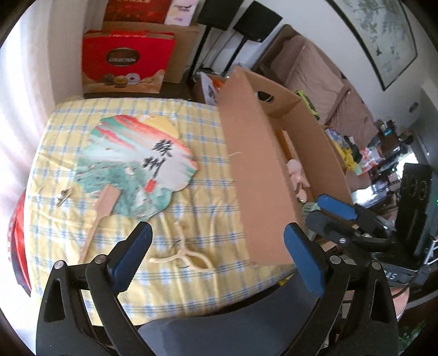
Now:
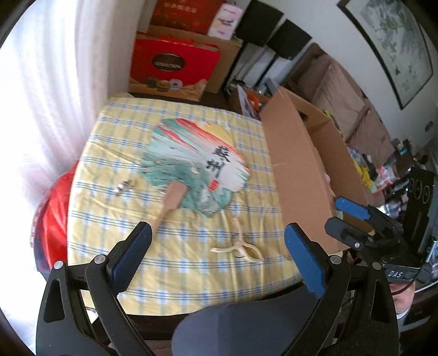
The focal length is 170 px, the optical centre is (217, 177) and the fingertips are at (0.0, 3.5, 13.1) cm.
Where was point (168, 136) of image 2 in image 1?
[104, 137]
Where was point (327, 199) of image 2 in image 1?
[287, 192]
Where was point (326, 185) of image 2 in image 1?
[288, 175]
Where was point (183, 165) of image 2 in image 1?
[117, 166]
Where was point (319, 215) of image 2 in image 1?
[280, 210]
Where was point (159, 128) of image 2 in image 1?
[97, 128]
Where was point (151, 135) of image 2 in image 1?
[88, 138]
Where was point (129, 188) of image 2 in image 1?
[67, 197]
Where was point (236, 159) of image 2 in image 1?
[181, 153]
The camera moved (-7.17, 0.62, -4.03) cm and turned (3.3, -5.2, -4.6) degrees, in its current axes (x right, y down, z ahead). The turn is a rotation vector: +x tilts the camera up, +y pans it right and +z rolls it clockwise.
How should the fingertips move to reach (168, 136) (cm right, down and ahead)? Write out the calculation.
Match in image 1: (104, 137)
Lens distortion: too large to triangulate
Depth ≈ 29.5 cm
Right of the camera ≈ -8.9 cm
Down from the camera ≈ -7.5 cm
From the fingertips = (right, down, depth) - fingertips = (-8.9, -7.5, 29.5) - (0.0, 3.5, 13.1) = (-8.9, -11.0, 16.4) cm
Is that point where the fingertips would close? no
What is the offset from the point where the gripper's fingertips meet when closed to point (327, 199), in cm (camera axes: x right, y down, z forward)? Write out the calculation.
Match in image 1: (287, 192)
Lens distortion: too large to triangulate
Depth ≈ 22.7 cm
Right of the camera ≈ 17.5 cm
Down from the camera ≈ 3.4 cm
From the fingertips = (right, down, depth) - fingertips = (17.5, 3.4, 22.7) - (0.0, 3.5, 13.1) = (17.5, -0.1, 9.6) cm
Is that point where the fingertips would close? no
